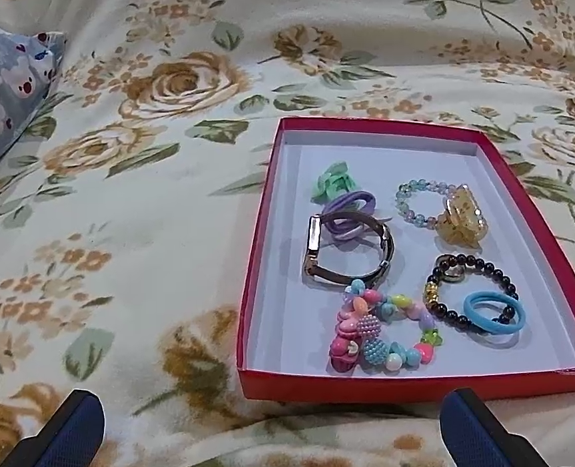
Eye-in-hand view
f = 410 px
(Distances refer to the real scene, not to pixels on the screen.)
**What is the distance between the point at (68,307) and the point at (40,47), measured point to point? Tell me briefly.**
20.8 in

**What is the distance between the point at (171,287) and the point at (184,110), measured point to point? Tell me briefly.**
13.1 in

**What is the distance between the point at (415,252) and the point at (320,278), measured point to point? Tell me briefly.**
2.9 in

